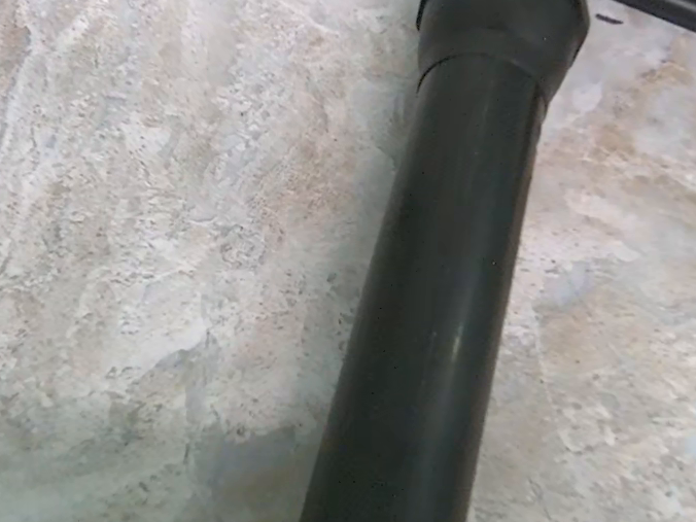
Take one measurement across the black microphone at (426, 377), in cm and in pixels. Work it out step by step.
Physical size ≈ 3.1 cm
Endpoints: (345, 359), (490, 392)
Size in the image = √((490 - 345)² + (392 - 359)²) = 149 px
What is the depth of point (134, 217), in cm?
19.9
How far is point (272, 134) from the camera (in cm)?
21.7
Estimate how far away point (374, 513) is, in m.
0.130
